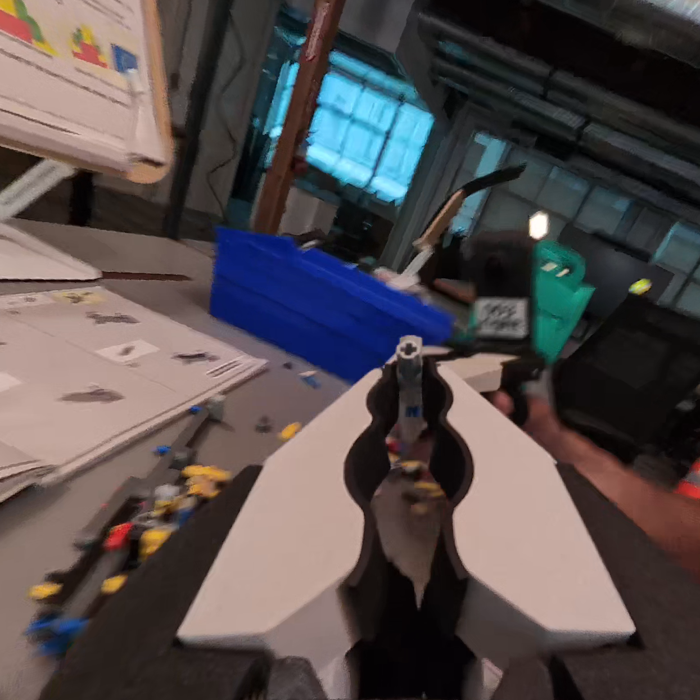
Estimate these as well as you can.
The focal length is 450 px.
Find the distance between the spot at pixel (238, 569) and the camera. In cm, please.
It's 7.2 cm away.
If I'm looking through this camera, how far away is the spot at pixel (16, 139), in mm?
It's roughly 436 mm from the lens.
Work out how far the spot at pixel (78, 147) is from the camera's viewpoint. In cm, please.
Roughly 46.7 cm.
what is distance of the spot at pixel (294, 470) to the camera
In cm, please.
Looks like 9.4 cm.
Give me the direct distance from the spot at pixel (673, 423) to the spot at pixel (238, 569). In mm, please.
Estimated: 4967 mm.
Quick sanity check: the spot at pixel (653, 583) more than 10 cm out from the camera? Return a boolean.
false
